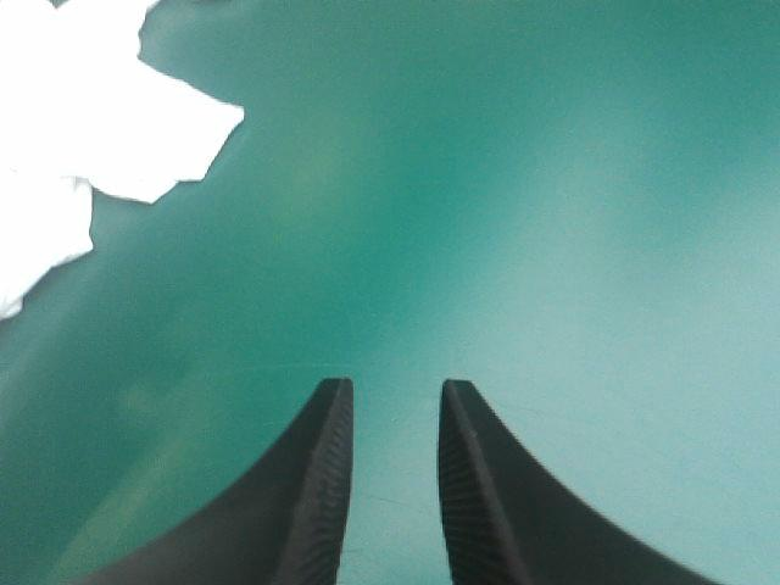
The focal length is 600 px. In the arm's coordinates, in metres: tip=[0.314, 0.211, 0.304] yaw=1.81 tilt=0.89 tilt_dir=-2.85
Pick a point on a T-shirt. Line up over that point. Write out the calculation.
T-shirt: pixel (96, 121)
Going straight down, the gripper lands at: (411, 540)
Error right in the image ~ -0.222 m
Error up in the image ~ 0.265 m
Image right, in the arm's axes = (cos(yaw), sin(yaw)) = (cos(1.81), sin(1.81)) = (-0.237, 0.972)
Image up, in the arm's axes = (-sin(yaw), cos(yaw)) = (-0.972, -0.237)
Move = error right * image right + error up * image up = -0.222 * (-0.237, 0.972) + 0.265 * (-0.972, -0.237) = (-0.205, -0.279) m
Goal = tip + move = (0.314, 0.211) + (-0.205, -0.279) = (0.109, -0.068) m
Distance to move = sqrt((-0.205)**2 + (-0.279)**2) = 0.346 m
Already lined up (within 0.02 m)? 0.346 >= 0.02, so no
